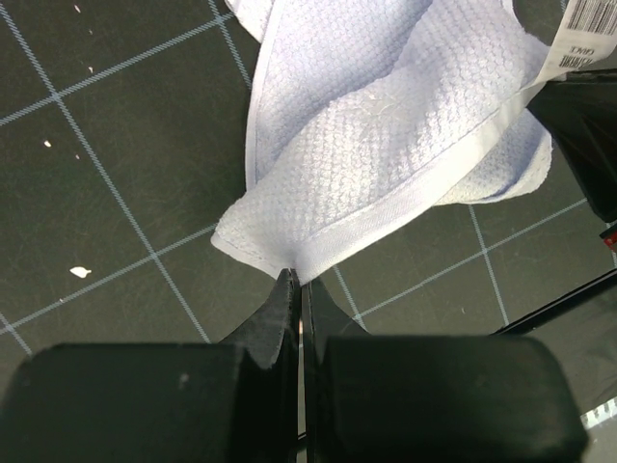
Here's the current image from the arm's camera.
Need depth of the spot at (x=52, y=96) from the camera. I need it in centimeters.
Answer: Roughly 21.6 cm.
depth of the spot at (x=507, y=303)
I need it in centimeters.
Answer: Roughly 30.2 cm.
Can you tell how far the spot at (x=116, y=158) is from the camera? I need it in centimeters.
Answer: Its depth is about 22.9 cm.
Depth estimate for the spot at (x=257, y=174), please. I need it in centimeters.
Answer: 24.0 cm, roughly.
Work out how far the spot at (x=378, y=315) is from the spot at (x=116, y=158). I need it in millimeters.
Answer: I get 209 mm.
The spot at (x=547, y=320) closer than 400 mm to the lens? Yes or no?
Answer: yes
